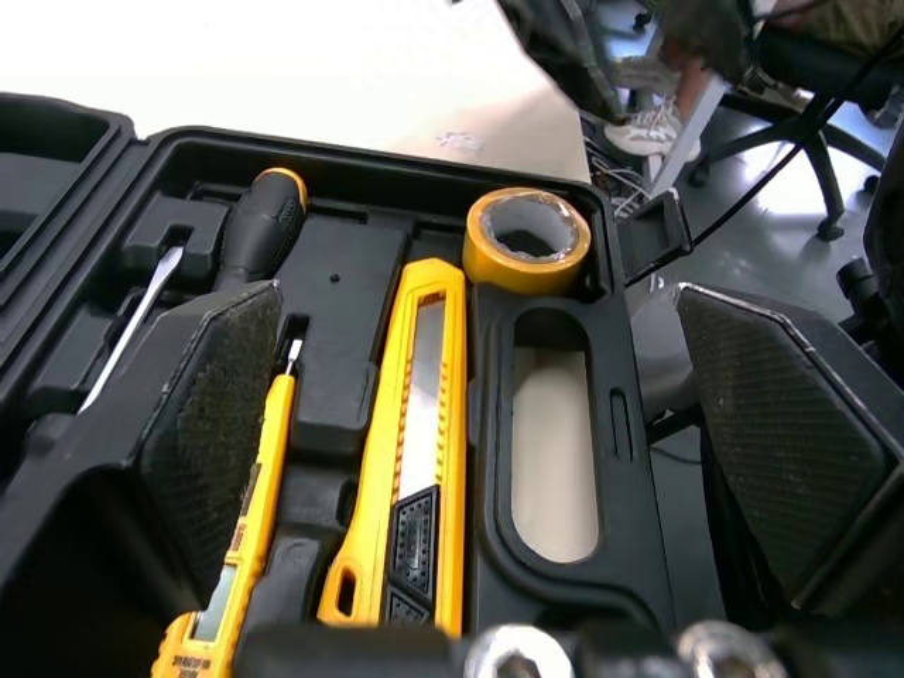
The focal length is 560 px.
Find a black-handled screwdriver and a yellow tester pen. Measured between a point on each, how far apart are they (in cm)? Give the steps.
Black-handled screwdriver: pixel (262, 229), depth ≈ 20.6 cm
Yellow tester pen: pixel (397, 571), depth ≈ 14.4 cm
Offset across the image ≈ 11.6 cm
Depth offset = 20.6 - 14.4 = 6.2 cm
Straight-line distance = √(offset across the image² + depth offset²) = √(11.6² + 6.2²) = 13.2 cm
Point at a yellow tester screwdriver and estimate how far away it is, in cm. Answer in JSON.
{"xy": [199, 643], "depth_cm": 12.5}
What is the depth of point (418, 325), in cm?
19.8
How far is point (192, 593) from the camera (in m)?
0.067
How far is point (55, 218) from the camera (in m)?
0.196
